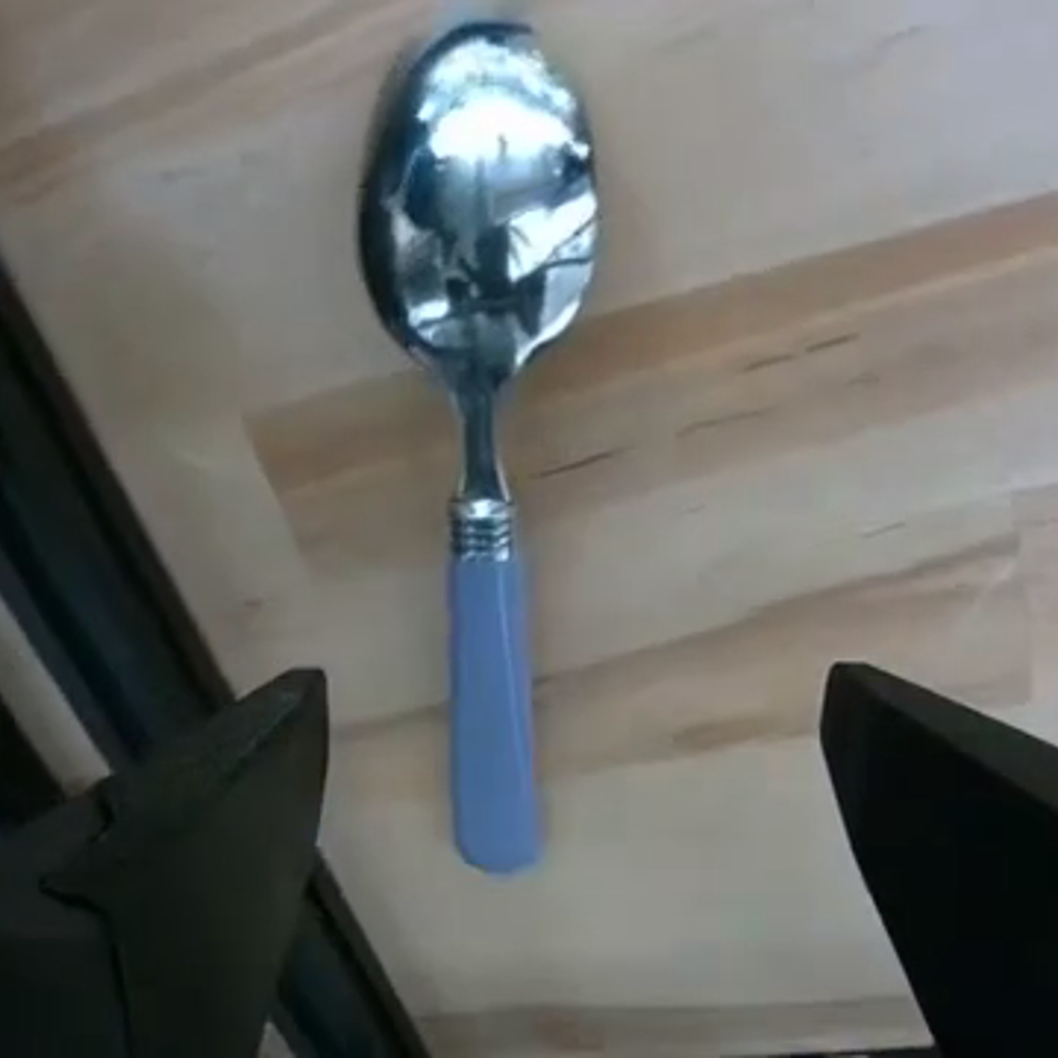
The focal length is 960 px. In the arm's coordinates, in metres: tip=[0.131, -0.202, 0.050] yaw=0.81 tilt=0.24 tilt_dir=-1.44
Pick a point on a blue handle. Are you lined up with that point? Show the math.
Blue handle: pixel (489, 692)
Where the gripper would land: (609, 454)
Gap right in the picture: about -0.021 m
Gap up in the picture: about -0.048 m
Picture right, in the arm's axes = (cos(yaw), sin(yaw)) = (cos(0.81), sin(0.81)) = (0.689, 0.724)
Picture up, in the arm's axes = (-sin(yaw), cos(yaw)) = (-0.724, 0.689)
Move = gap right * picture right + gap up * picture up = -0.021 * (0.689, 0.724) + (-0.048) * (-0.724, 0.689) = (0.020, -0.048) m
New position = tip + move = (0.131, -0.202) + (0.020, -0.048) = (0.151, -0.250) m
Distance to move = sqrt(0.020^2 + (-0.048)^2) = 0.052 m
Lined up (within 0.02 m)? 0.052 >= 0.02, so no
